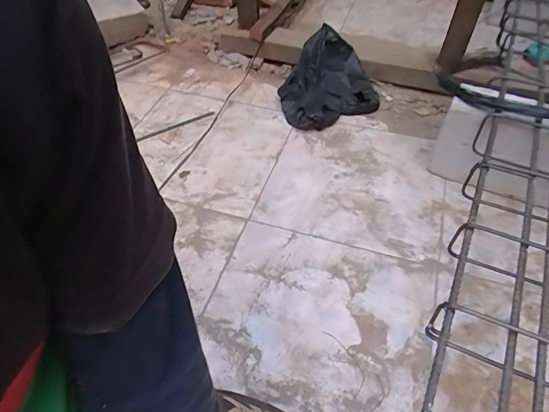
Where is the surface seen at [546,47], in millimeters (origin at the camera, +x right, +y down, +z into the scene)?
(819, -478, 1295)

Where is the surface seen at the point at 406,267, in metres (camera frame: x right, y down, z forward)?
(0.264, 0.122, 0.856)

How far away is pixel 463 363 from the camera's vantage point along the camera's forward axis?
0.726 metres

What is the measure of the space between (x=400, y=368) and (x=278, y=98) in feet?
2.648

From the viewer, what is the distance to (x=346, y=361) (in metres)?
0.726

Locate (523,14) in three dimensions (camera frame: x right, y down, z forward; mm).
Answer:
(796, -613, 1370)

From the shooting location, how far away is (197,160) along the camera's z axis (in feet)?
3.534

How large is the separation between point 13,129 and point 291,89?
42.47 inches

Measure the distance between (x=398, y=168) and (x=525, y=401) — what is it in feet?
1.826

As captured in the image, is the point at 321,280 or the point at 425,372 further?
the point at 321,280

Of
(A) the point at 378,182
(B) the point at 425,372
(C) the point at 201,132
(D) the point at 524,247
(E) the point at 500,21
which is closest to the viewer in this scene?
(D) the point at 524,247

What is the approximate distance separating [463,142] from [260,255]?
1.627ft

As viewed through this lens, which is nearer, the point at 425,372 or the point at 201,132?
the point at 425,372

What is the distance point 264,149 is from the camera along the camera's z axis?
1.100 metres

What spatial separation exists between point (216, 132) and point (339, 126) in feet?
1.078

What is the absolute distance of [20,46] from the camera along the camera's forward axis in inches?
6.65

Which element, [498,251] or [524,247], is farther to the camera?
[498,251]

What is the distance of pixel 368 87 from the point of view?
125.6 centimetres

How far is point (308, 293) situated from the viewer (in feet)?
2.681

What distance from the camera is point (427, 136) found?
1.162 metres

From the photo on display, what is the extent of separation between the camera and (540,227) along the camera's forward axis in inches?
35.85

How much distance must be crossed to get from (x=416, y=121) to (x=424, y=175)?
0.806ft

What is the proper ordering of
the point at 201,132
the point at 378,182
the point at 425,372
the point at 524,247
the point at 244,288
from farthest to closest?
the point at 201,132 > the point at 378,182 > the point at 244,288 > the point at 425,372 > the point at 524,247
